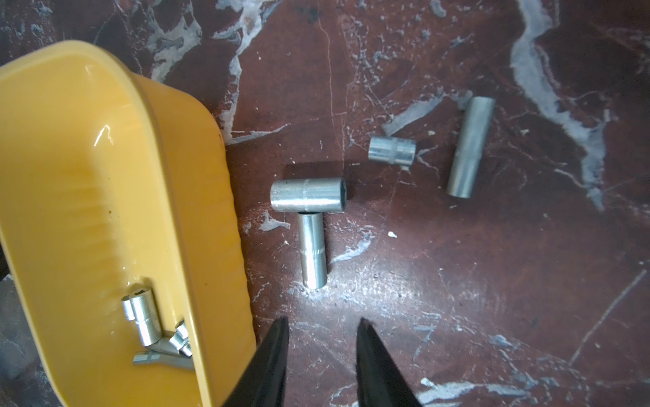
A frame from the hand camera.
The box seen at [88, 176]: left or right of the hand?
left
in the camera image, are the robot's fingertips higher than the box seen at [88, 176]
no
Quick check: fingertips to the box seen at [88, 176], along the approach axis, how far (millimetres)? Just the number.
130
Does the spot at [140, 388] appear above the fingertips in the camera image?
no
